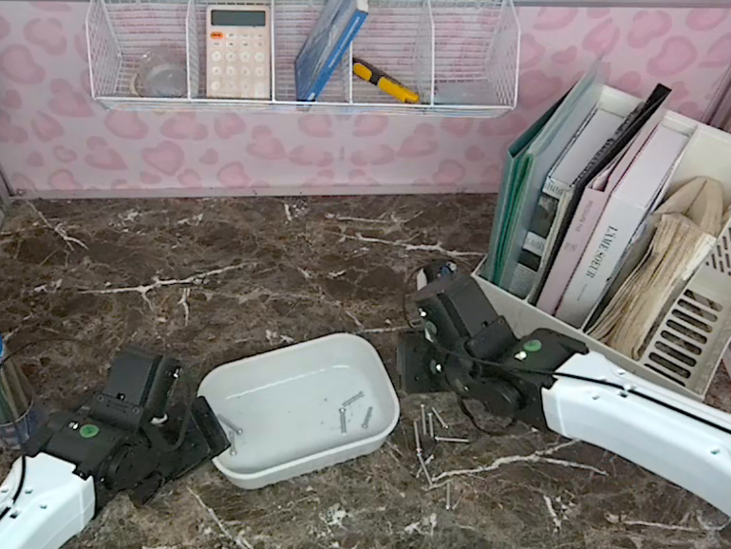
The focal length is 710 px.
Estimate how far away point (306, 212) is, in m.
1.211
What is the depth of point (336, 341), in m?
0.960
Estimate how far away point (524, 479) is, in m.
0.908
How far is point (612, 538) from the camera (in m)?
0.862
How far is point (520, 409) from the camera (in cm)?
61.3
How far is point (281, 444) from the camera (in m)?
0.944
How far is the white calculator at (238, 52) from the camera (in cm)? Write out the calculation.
Physical size ~ 12.8 cm
Opposite edges: (238, 5), (238, 99)
Size in pixels = 99 - 5 = 94 px
Depth = focal length * physical size / size in pixels = 710 * 12.8 / 94 = 96.7 cm
